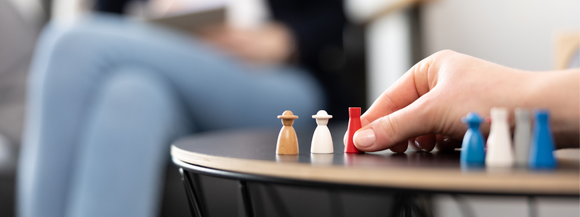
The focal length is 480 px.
Judging from the image, the white game piece at (499, 140) is about 48 millimetres long.
At full length, the grey game piece at (522, 135) measures close to 48 millimetres.
At its longest, the game piece at (542, 142) measures roughly 47 millimetres.
The longest visible dimension of the red game piece at (352, 129) is 50 millimetres.
